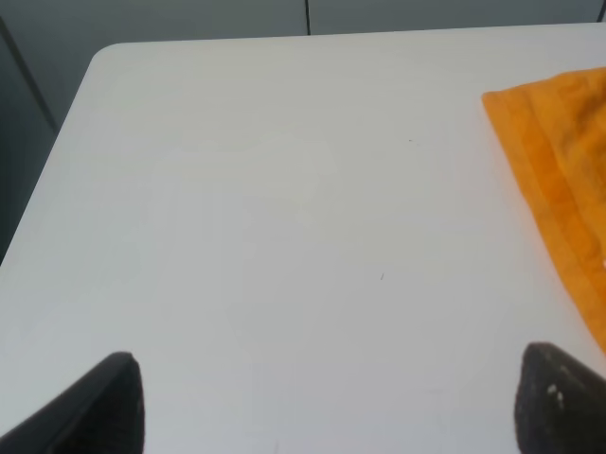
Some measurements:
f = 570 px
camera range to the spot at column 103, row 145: 55.6 centimetres
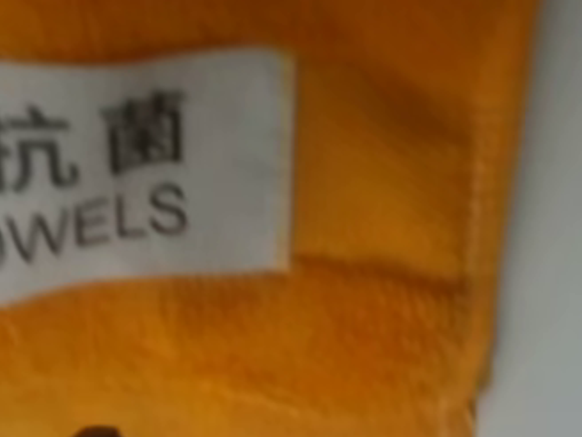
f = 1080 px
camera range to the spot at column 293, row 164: 14.8 centimetres
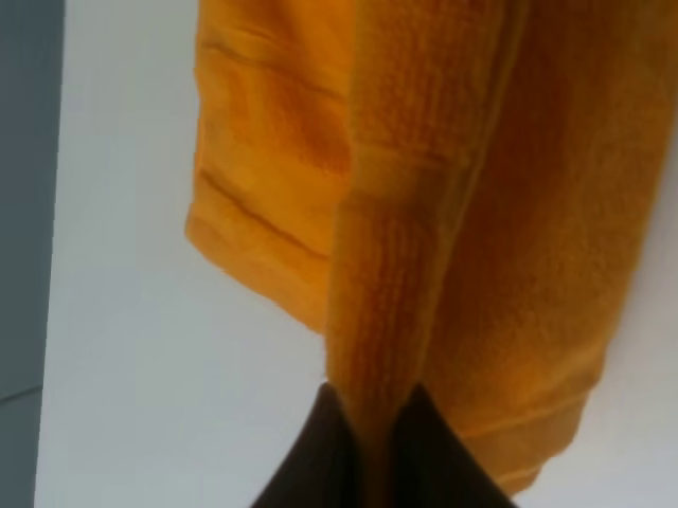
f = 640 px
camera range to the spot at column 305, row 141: 23.4 centimetres
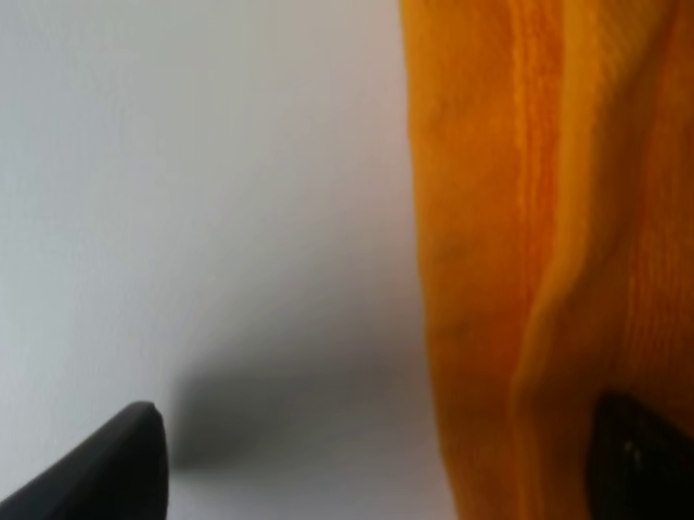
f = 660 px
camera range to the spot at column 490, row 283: 11.1 centimetres
